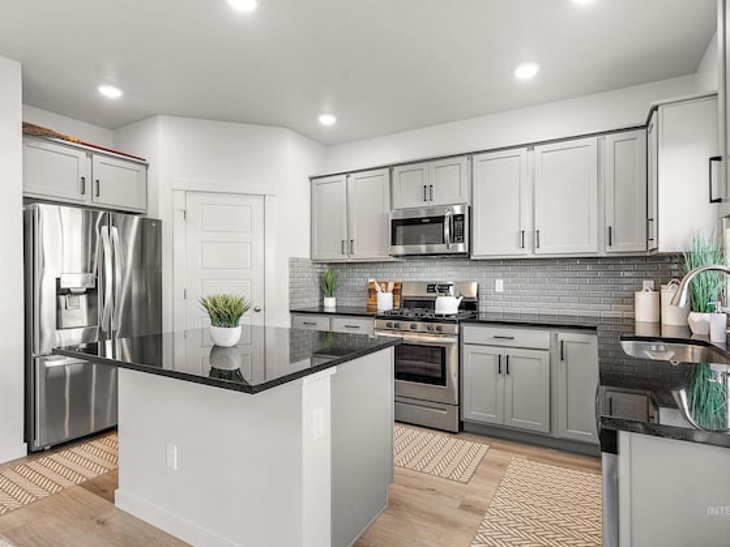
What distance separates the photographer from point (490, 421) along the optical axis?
10.8 feet

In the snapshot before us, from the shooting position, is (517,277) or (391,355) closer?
(391,355)

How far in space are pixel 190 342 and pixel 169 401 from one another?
0.98ft

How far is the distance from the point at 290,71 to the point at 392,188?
1459mm

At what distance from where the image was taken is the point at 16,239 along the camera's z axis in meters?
3.10

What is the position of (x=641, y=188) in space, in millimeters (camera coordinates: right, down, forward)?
(2034, -623, 3009)

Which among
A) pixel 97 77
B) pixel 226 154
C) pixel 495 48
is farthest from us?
pixel 226 154

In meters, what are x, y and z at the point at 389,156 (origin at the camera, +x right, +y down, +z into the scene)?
(0.27, -1.27, 4.54)

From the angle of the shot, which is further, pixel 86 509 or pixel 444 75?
pixel 444 75

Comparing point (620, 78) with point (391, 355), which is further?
point (620, 78)

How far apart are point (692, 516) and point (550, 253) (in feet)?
8.76

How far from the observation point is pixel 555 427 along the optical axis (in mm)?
3055

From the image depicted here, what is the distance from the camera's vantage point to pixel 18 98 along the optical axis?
10.2 ft

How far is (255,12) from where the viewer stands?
2472 millimetres

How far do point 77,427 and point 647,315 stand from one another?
14.3 feet

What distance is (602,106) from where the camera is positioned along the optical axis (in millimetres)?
3419

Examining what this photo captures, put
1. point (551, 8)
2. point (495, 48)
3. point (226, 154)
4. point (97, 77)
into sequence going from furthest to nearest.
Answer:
1. point (226, 154)
2. point (97, 77)
3. point (495, 48)
4. point (551, 8)

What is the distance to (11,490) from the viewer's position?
2.63 meters

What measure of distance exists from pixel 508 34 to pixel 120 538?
11.5 ft

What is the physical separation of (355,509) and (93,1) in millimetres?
3062

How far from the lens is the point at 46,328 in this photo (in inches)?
124

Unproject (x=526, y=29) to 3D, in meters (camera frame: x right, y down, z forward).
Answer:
(0.99, -1.49, 2.54)

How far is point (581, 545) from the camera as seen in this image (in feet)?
6.46
